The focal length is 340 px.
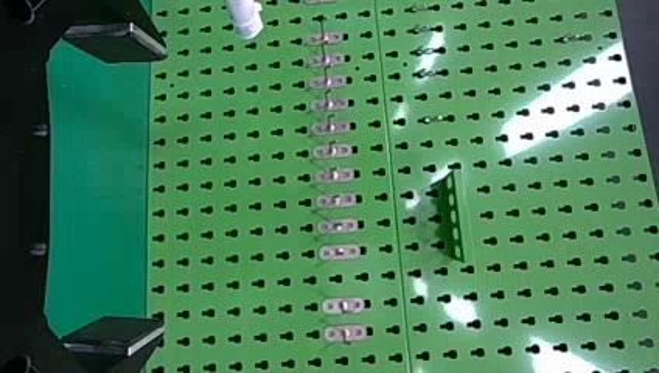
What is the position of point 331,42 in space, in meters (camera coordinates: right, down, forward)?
(0.001, -0.313, 0.714)

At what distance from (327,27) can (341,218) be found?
41.2cm

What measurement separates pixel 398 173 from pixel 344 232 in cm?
15.8

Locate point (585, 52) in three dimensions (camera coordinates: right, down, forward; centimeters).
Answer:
(52.2, -28.3, 68.2)

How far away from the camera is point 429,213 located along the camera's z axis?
2.132ft

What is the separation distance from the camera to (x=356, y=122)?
684 mm

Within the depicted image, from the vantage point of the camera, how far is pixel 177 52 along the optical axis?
73.0 cm

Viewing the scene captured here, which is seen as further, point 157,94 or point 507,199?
point 157,94

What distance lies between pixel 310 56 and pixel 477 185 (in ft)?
1.423

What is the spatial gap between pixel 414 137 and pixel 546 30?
364 millimetres

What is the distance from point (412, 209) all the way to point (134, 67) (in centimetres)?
62.4

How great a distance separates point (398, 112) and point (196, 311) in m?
0.560

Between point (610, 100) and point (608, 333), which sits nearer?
point (608, 333)

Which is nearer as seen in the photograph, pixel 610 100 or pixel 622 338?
pixel 622 338

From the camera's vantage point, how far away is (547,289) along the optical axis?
634 mm

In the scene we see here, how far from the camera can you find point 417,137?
67.4 cm

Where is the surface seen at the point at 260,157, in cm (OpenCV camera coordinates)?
(-14.5, -6.5, 68.7)

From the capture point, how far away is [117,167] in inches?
23.87

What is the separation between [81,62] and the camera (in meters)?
0.538

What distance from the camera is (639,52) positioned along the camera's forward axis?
2.426 feet

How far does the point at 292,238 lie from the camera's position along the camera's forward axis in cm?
65.7
